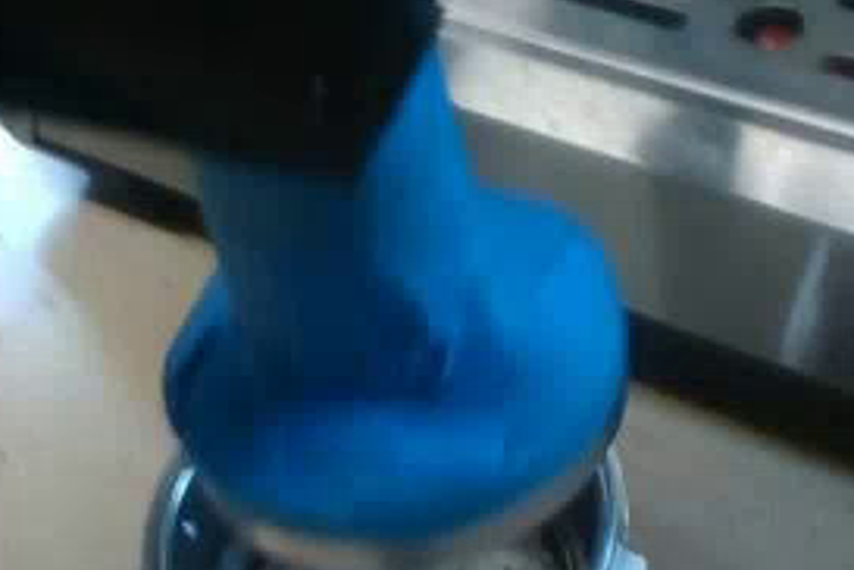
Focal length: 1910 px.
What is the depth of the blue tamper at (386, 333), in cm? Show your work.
True size ≈ 4.9 cm
Endpoints: (180, 437), (588, 232)
Size in the image = √((588 - 180)² + (437 - 232)²) = 457 px
Distance = focal length · true size / size in the image = 1910 · 4.9 / 457 = 20.5 cm
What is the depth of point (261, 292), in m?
0.19
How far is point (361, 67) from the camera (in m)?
0.15
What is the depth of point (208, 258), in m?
0.38
